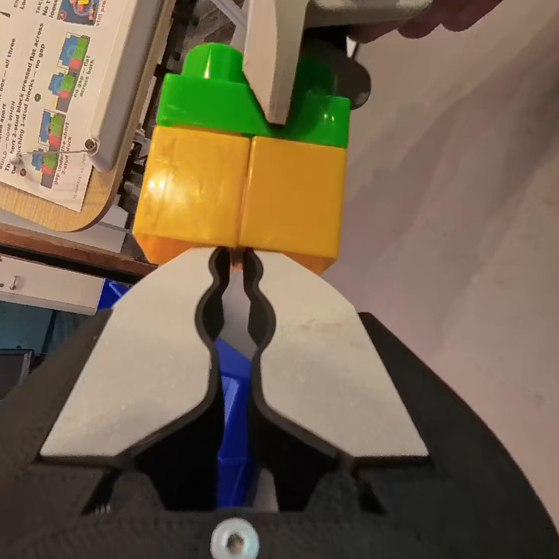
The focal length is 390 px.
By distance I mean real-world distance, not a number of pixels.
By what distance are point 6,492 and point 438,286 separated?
224mm

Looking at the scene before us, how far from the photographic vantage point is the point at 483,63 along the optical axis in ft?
0.80

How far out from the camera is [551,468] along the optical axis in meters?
0.18

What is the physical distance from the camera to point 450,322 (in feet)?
0.74

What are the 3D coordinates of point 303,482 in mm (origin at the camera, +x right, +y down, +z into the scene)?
(4, 37, 72)

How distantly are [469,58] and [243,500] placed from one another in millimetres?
361

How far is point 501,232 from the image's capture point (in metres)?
0.21

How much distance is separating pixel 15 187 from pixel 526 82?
0.38 metres

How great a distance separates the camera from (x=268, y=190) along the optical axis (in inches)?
4.82

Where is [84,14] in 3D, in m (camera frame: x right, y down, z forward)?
(-0.157, -0.212, 0.292)

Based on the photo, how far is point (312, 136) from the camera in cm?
12.9

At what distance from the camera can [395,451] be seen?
67mm

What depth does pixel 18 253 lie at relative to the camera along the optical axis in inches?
67.48

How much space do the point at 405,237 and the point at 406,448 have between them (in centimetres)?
20.9

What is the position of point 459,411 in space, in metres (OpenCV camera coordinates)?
(0.032, 0.024, 0.075)

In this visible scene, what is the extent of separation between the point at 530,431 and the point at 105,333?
189 mm

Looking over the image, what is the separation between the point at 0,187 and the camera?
319 millimetres
